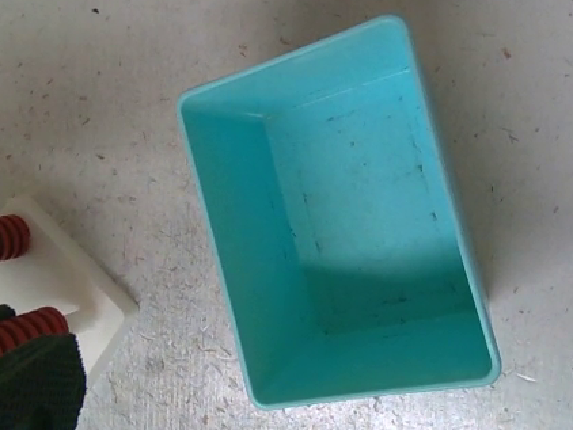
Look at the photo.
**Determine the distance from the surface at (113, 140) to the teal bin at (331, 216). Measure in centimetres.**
15.2

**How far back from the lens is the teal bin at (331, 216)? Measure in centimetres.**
28.4

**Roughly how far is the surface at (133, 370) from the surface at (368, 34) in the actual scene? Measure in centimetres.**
26.0

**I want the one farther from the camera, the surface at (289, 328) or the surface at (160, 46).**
surface at (160, 46)

